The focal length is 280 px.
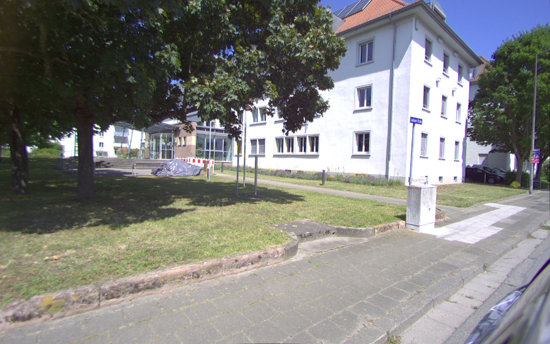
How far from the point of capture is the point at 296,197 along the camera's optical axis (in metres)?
9.61

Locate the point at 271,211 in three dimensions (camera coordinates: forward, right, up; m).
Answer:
(6.70, 0.02, -0.96)

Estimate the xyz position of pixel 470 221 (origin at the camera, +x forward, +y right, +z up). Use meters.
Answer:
(7.75, 5.43, -1.38)

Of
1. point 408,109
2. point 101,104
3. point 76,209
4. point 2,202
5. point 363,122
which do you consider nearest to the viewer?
point 101,104

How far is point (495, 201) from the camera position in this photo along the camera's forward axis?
40.8 ft

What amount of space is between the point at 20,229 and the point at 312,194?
9.12 meters

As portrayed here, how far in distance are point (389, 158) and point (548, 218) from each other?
9.41m

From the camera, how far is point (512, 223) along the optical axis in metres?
7.73

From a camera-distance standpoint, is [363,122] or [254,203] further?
[363,122]

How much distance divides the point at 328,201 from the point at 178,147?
83.5ft

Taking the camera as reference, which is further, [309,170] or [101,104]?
[309,170]

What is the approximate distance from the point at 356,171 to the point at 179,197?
45.3 ft

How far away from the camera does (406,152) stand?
679 inches

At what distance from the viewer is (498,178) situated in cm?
2755

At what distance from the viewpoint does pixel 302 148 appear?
23.8 meters

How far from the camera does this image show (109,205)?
7.56 metres

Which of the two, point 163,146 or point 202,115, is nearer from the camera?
point 202,115

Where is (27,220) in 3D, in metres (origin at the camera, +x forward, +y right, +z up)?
(5.47, -4.70, -0.96)

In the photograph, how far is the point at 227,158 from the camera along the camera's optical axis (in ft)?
106

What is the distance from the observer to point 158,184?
1386cm

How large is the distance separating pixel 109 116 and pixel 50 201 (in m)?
4.13

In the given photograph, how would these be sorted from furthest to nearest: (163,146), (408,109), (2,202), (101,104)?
(163,146) → (408,109) → (2,202) → (101,104)

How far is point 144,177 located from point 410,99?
16297mm
